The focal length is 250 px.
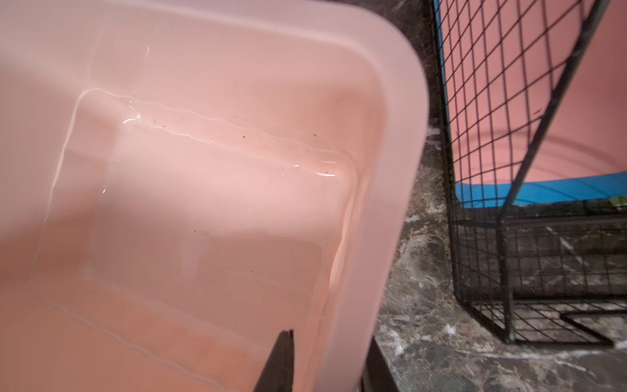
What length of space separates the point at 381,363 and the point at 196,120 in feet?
0.650

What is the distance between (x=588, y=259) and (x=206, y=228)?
298 millimetres

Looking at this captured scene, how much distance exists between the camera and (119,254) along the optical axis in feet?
0.715

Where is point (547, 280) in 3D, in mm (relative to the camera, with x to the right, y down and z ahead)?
(180, 61, 189)

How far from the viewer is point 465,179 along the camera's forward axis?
18.6 centimetres

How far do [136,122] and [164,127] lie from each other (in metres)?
0.030

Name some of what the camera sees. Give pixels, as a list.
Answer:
- storage box (399, 175)

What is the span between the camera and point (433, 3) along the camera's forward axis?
0.213m

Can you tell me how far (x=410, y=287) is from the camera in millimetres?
204

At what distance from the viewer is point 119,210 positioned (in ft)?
0.725

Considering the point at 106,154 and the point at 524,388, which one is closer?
the point at 524,388

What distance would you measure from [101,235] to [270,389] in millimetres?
241

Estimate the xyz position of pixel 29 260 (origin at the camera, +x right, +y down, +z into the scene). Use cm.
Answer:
(-23.3, 4.9, 19.7)

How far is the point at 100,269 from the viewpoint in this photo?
0.221 m

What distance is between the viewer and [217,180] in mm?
202

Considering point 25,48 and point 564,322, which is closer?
point 25,48

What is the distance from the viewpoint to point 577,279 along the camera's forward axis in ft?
0.609

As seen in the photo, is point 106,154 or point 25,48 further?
point 106,154
